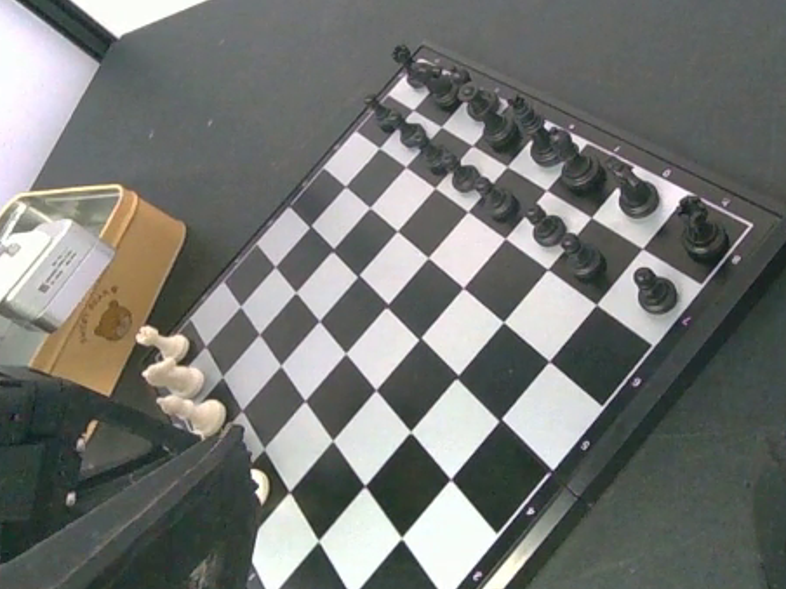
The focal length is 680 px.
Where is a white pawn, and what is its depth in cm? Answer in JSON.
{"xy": [204, 416], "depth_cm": 36.2}
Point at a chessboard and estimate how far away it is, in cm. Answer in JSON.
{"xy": [444, 344], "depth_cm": 32.0}
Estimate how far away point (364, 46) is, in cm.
51.7
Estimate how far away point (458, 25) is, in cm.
46.9
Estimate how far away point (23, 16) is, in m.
0.78
